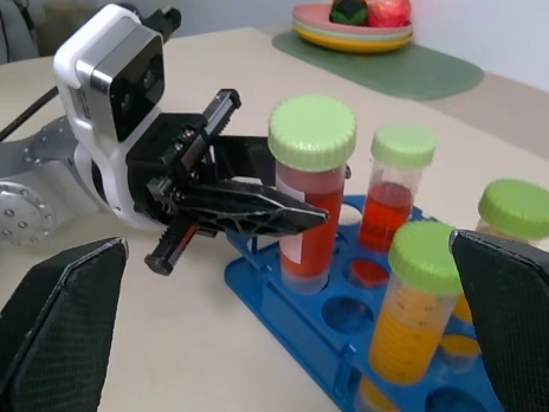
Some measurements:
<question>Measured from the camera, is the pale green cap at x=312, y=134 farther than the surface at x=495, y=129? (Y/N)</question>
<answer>N.</answer>
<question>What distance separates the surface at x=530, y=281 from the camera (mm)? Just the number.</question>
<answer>77</answer>
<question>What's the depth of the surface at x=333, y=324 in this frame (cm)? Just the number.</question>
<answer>26.1</answer>
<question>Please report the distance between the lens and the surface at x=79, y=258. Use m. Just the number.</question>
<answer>0.081</answer>
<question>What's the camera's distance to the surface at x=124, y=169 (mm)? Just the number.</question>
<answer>242</answer>
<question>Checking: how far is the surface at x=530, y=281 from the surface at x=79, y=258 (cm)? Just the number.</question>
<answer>7.6</answer>
